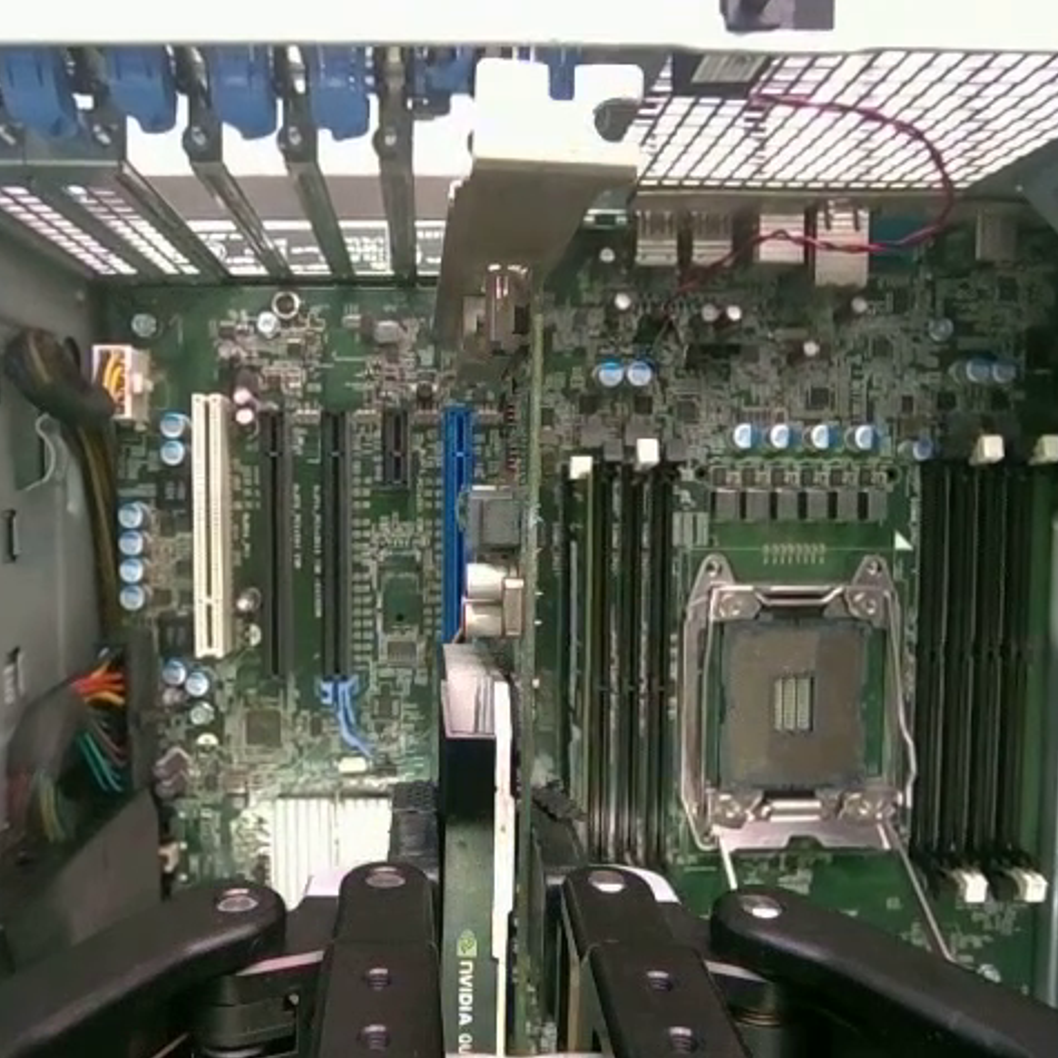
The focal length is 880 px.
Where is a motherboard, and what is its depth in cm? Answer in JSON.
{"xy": [785, 473], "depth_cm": 29.8}
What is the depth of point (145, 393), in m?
0.29
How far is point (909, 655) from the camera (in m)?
0.30
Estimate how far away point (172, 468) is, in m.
0.29
